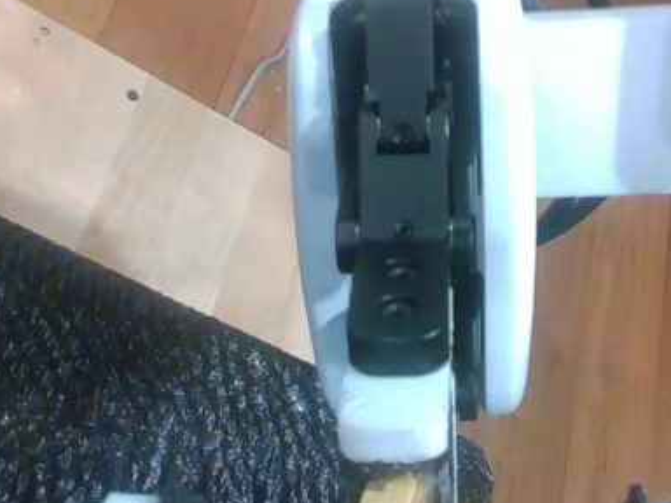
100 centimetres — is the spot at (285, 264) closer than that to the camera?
yes

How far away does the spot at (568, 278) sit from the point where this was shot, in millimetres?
Its depth is about 2218 millimetres.

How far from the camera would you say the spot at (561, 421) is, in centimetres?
Somewhere near 205.5 centimetres.

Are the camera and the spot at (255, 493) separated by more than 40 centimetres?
yes

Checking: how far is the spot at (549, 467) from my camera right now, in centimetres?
About 199.6 centimetres from the camera.

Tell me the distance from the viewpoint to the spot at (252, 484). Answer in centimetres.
That's 54.0 centimetres.

